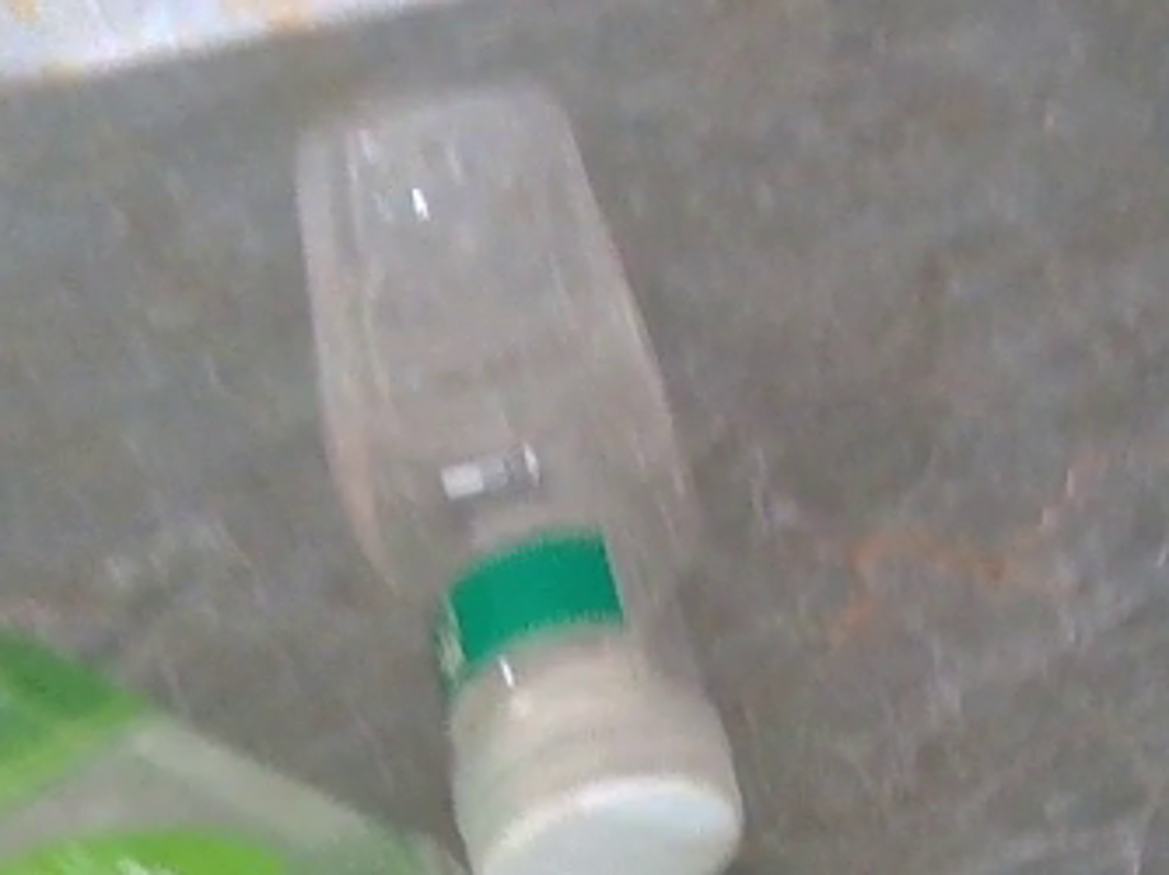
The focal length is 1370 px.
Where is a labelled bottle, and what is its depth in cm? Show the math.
Position in the image: (502, 439)
Opposite edges: (366, 550), (683, 463)
Size in the image = √((683 − 366)² + (550 − 463)²) = 329 px
Real size ≈ 5.5 cm
Depth = focal length × real size / size in the image = 1370 × 5.5 / 329 = 22.9 cm
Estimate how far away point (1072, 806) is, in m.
0.225
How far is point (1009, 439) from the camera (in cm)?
28.0
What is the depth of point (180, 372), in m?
0.318
